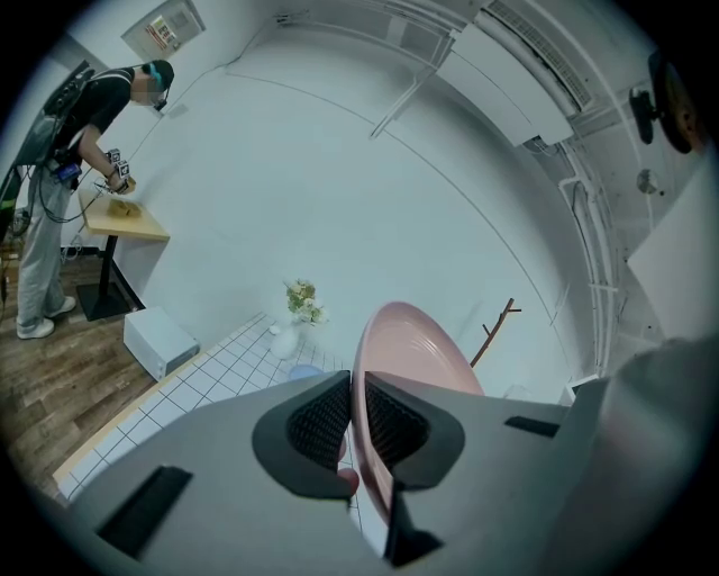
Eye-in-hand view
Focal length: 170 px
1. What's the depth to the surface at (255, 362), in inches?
I'd estimate 20.4 in.
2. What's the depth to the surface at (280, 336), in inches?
I'd estimate 24.4 in.
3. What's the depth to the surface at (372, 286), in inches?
I'd estimate 37.9 in.
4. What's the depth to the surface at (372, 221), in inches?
I'd estimate 36.3 in.
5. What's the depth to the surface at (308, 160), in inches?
I'd estimate 33.0 in.
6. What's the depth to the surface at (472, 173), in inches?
I'd estimate 38.1 in.
